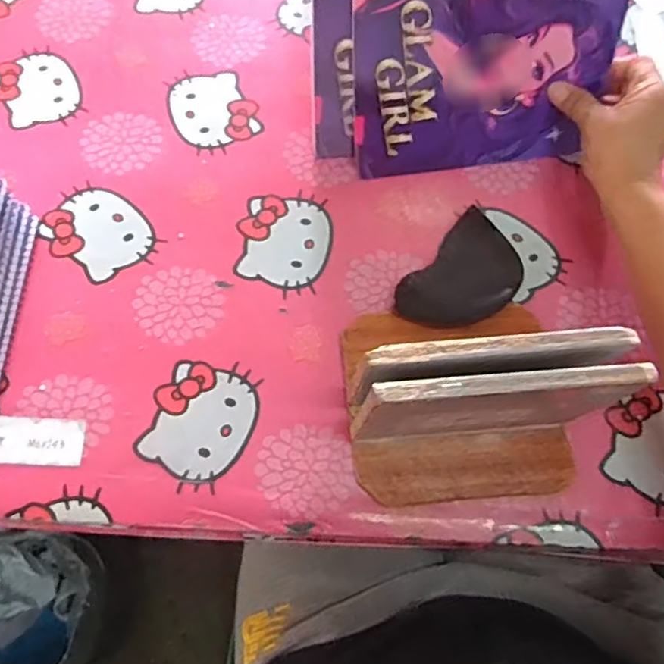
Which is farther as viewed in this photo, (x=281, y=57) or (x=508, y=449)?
(x=281, y=57)

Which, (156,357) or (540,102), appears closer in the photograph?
(156,357)

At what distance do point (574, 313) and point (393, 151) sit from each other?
19.1cm

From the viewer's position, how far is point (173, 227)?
45.7 cm

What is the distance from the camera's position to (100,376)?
16.25 inches

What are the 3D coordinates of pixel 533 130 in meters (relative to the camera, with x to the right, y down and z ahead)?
(0.166, -0.167, 0.489)

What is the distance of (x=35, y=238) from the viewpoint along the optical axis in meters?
0.441

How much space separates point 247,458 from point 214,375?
6.4cm

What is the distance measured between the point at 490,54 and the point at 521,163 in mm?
95

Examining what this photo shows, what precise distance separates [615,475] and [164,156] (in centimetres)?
41.9

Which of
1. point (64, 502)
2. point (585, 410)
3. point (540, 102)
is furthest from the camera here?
point (540, 102)

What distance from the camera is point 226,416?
0.410m

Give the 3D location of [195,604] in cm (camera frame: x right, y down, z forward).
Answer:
(-25.8, 51.0, 109.8)

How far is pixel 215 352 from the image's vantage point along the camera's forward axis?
1.396 ft

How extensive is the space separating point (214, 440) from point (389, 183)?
0.251 meters

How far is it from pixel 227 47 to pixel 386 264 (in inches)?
10.11

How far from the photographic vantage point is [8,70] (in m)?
0.499

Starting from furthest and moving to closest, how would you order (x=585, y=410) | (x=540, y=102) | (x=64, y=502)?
1. (x=540, y=102)
2. (x=585, y=410)
3. (x=64, y=502)

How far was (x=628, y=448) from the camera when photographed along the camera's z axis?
0.422 m

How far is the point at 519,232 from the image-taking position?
1.564 ft

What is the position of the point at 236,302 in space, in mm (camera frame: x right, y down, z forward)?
(-73, -23, 440)

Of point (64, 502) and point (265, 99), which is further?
point (265, 99)

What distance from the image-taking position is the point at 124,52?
1.685 feet
